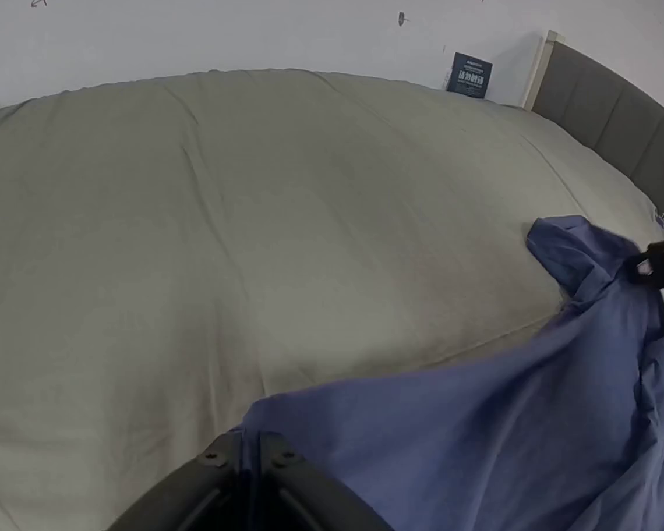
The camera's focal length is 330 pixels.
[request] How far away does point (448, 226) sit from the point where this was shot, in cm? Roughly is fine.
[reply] Roughly 36 cm.
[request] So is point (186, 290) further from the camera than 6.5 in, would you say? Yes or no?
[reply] yes
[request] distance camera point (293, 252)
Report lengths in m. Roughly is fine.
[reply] 0.28 m or so.
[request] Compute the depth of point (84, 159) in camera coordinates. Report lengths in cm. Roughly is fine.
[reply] That's 33 cm.
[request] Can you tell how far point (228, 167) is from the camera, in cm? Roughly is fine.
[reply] About 36 cm from the camera.
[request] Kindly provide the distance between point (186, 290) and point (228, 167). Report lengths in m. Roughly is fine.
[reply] It comes to 0.18 m.
